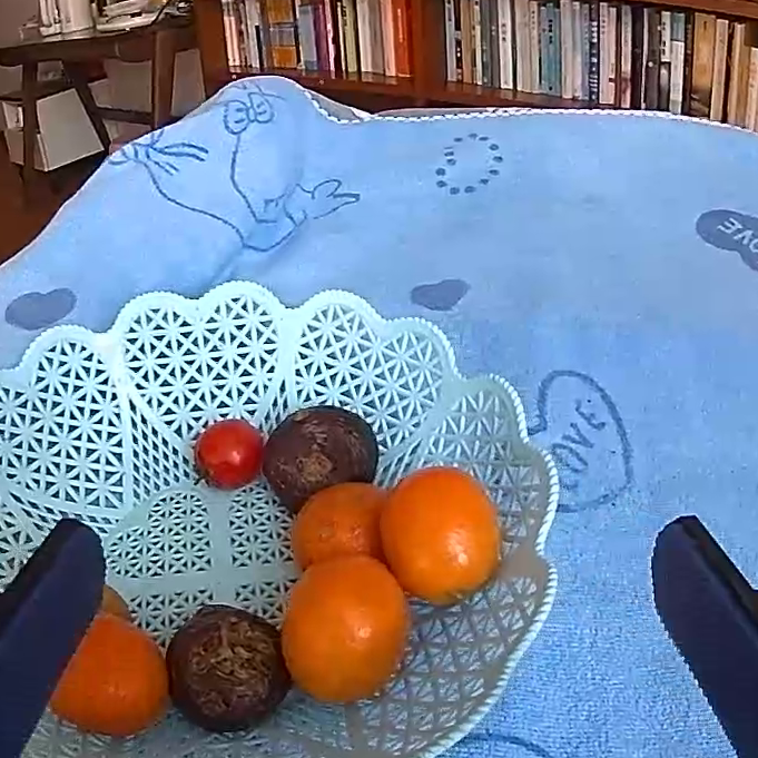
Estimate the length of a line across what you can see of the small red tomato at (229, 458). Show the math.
Physical size ≈ 2.7 cm
Edge pixels: (229, 419), (229, 489)
Size in the image = 489 - 419 = 70 px
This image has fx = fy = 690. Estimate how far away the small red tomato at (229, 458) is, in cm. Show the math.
Depth = focal length · physical size / size in the image = 690 · 2.7 / 70 = 26.6 cm
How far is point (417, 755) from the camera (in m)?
0.134
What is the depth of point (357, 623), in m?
0.171
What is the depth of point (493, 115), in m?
0.535
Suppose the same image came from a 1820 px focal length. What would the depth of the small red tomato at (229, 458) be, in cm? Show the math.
Depth = focal length · physical size / size in the image = 1820 · 2.7 / 70 = 70.2 cm
